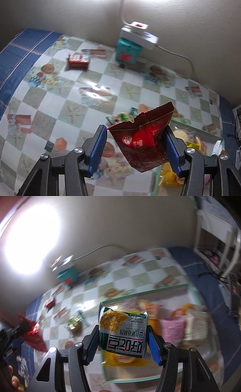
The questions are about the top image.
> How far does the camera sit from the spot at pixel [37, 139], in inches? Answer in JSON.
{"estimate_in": 8.9}
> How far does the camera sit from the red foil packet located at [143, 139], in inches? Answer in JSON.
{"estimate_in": 3.7}
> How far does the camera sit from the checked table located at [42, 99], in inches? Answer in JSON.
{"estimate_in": 10.9}
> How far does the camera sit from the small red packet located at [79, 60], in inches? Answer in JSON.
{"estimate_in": 13.4}
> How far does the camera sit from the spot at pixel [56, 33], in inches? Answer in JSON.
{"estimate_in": 16.5}
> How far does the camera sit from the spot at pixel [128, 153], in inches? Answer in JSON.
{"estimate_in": 4.0}
